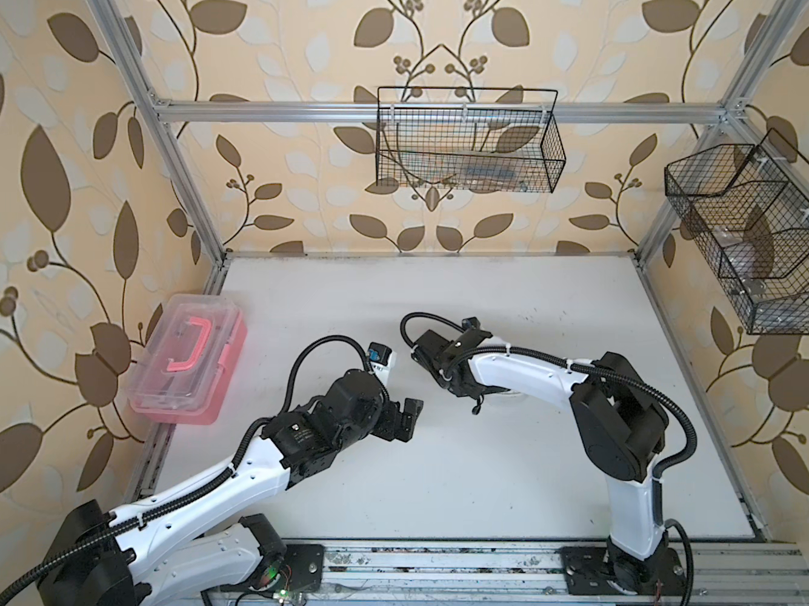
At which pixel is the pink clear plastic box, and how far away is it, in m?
(188, 373), 0.883 m
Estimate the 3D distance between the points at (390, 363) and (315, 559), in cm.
36.6
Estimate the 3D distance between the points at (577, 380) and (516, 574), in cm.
43.1
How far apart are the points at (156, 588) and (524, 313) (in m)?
0.887
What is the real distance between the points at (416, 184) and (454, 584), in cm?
84.6
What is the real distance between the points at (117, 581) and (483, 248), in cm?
105.2
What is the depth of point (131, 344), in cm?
89.7
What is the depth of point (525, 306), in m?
1.110
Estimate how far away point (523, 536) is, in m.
0.793
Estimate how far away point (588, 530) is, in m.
0.802
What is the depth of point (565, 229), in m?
1.195
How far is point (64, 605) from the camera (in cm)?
42.3
